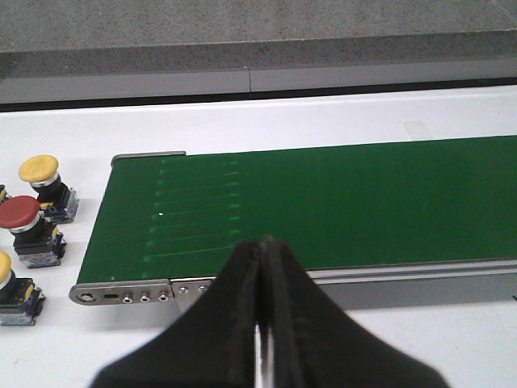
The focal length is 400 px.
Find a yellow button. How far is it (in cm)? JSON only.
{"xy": [38, 169], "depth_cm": 40.6}
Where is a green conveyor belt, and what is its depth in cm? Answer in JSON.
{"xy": [415, 201], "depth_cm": 36.8}
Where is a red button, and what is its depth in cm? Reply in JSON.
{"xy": [18, 210], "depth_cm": 36.7}
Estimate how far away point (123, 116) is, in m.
0.59
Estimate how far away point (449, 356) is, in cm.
33.7
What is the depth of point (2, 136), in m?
0.56
